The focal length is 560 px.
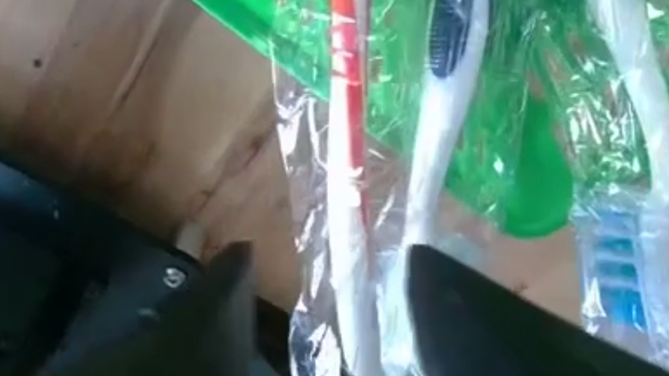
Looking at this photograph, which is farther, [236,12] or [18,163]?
[18,163]

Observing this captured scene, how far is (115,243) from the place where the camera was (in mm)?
198

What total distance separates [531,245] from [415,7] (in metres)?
0.131

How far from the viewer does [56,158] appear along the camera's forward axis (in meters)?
0.201

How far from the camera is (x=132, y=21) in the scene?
0.166 metres

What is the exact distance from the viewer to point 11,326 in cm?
18.7

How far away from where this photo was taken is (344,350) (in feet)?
0.410

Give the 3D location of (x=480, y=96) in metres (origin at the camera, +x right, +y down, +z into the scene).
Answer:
(0.028, -0.018, 0.111)

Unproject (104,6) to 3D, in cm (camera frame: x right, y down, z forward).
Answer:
(-7.0, -5.5, 16.3)

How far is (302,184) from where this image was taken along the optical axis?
0.398ft

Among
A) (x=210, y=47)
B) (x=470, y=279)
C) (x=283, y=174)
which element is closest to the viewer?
(x=470, y=279)

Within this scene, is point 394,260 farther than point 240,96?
No

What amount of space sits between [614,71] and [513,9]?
2.1 cm

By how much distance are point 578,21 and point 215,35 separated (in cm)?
10.3

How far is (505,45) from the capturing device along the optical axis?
10.8 cm

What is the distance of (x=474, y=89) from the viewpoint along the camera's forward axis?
10.9cm

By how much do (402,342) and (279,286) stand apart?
0.117 m

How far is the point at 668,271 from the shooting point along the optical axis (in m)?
0.110

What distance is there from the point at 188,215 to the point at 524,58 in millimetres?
144

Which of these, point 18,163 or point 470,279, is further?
point 18,163

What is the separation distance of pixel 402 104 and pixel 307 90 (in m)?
0.019

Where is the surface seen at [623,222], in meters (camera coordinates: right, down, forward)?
(0.053, 0.006, 0.110)

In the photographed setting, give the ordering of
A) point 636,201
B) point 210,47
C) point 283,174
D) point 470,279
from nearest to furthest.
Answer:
point 470,279, point 636,201, point 210,47, point 283,174
